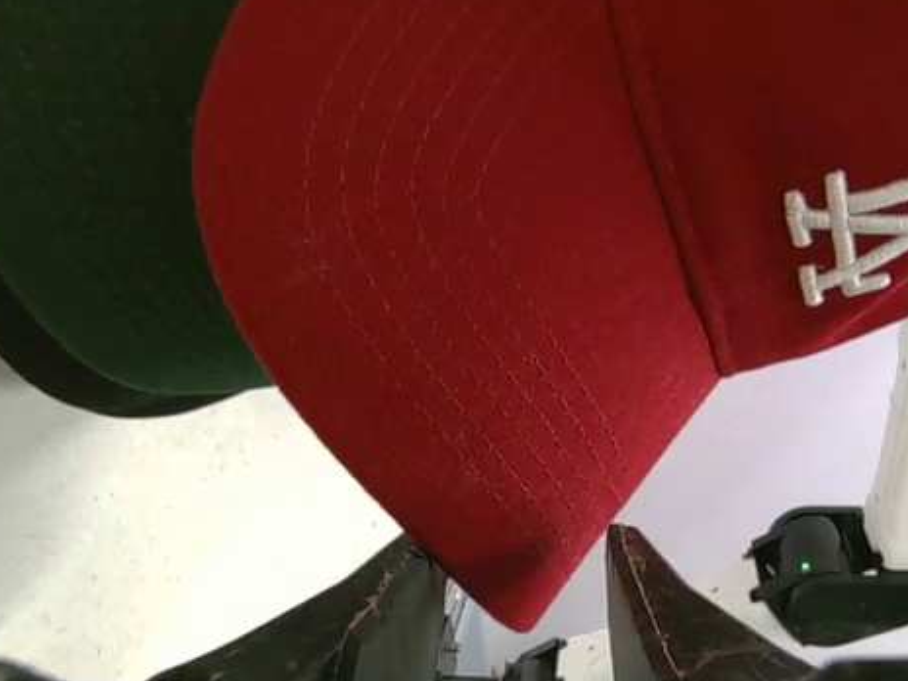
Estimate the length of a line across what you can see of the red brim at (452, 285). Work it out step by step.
Actual size ≈ 7.1 cm
Opposite edges: (251, 344), (666, 224)
Apparent size = √((666 - 251)² + (344 - 224)²) = 432 px
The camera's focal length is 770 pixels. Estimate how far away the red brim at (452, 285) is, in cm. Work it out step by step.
Depth = focal length · actual size / apparent size = 770 · 7.1 / 432 = 12.7 cm
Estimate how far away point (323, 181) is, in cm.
11.2
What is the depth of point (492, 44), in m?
0.113
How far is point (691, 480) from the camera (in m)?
0.899
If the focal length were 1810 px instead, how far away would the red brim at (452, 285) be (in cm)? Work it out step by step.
Depth = focal length · actual size / apparent size = 1810 · 7.1 / 432 = 29.7 cm
